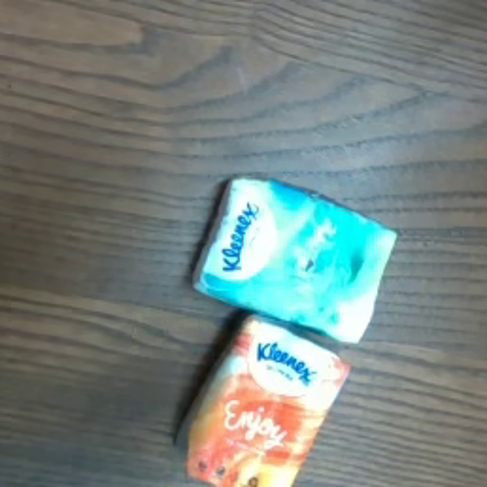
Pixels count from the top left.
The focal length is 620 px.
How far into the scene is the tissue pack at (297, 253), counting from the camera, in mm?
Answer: It's roughly 257mm from the lens.
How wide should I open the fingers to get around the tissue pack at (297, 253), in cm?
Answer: It's about 7.5cm across.
